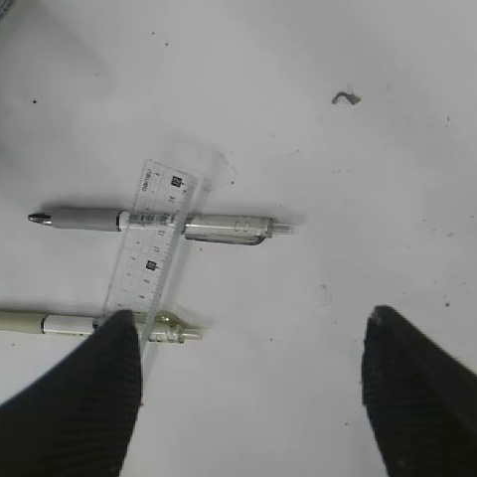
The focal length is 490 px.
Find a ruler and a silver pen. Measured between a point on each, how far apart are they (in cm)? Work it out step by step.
Ruler: at (166, 189), depth ≈ 26.8 cm
Silver pen: at (222, 229), depth ≈ 26.0 cm
Gap in the image plane ≈ 3.8 cm
Depth gap = 26.8 - 26.0 = 0.8 cm
Total distance = sqrt(gap in the image plane^2 + depth gap^2) = sqrt(3.8^2 + 0.8^2) = 3.9 cm
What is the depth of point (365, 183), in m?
0.25
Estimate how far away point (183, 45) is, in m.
0.25
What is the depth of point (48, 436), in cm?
7.0
